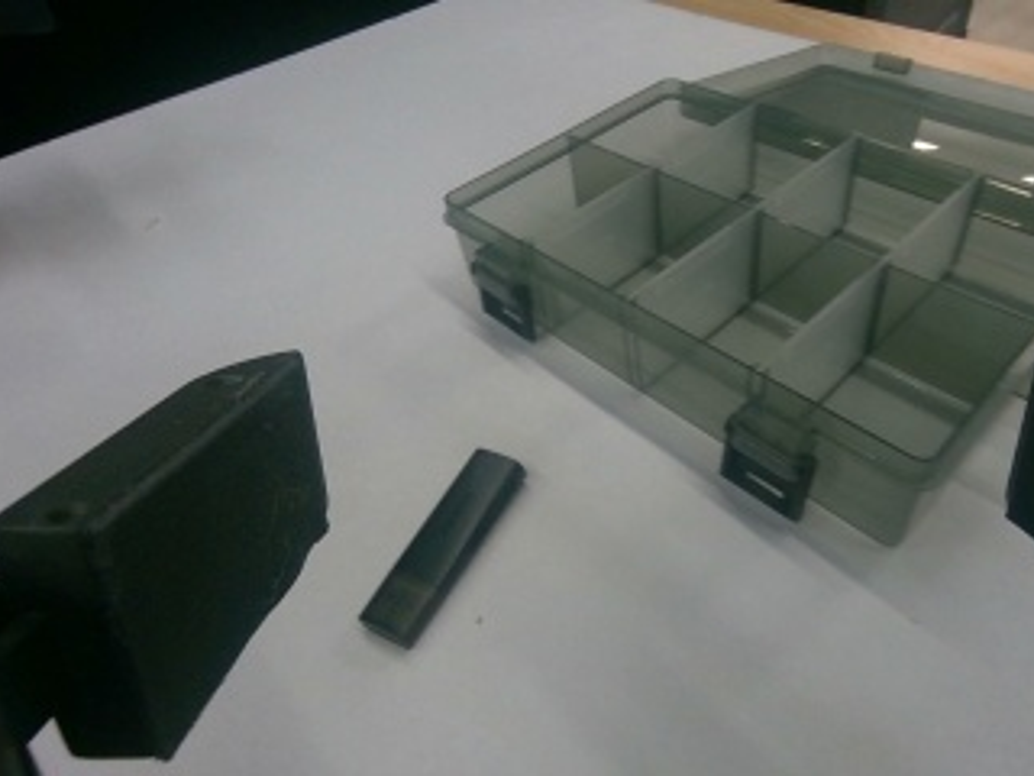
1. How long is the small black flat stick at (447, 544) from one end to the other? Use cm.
5.9 centimeters
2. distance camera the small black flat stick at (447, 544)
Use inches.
7.7 inches
